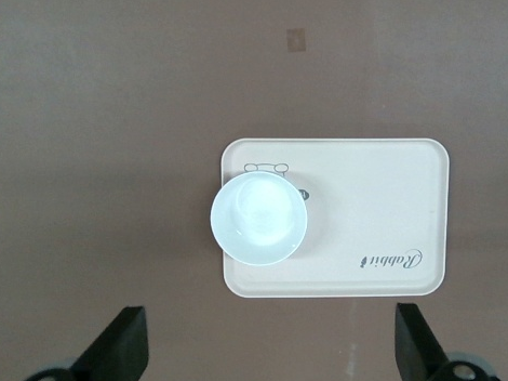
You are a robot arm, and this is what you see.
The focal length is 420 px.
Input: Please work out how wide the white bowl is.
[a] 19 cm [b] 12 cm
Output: [b]
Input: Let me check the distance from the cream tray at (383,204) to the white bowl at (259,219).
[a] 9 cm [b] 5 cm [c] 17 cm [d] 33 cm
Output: [c]
